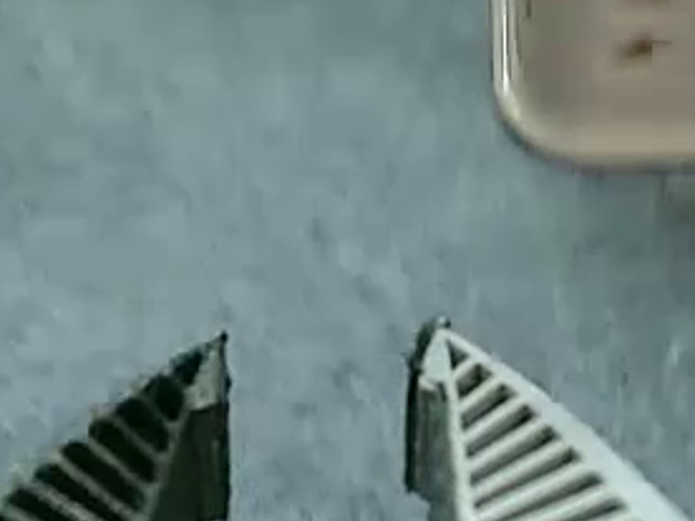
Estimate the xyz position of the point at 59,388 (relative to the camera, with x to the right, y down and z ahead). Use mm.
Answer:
(-54, 24, 211)

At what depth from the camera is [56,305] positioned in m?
0.219

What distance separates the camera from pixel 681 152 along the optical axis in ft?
0.698

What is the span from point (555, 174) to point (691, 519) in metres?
0.068

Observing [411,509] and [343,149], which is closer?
[411,509]

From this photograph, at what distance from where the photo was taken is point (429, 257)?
0.214 meters

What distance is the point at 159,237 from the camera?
0.224 m

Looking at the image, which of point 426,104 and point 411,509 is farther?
point 426,104

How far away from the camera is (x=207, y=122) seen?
0.775 feet

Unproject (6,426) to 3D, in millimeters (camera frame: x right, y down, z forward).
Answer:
(-63, 30, 208)

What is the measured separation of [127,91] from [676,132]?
0.371 ft

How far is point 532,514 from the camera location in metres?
0.098

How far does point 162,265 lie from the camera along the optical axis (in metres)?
0.220

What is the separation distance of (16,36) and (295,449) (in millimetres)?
121

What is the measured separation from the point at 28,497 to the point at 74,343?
117 mm

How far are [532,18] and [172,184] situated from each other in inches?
3.18

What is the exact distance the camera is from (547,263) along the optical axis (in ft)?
0.692

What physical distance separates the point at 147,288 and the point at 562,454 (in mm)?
129

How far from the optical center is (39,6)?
10.22 inches

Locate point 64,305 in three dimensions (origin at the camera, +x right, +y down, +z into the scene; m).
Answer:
(-0.055, 0.009, 0.219)
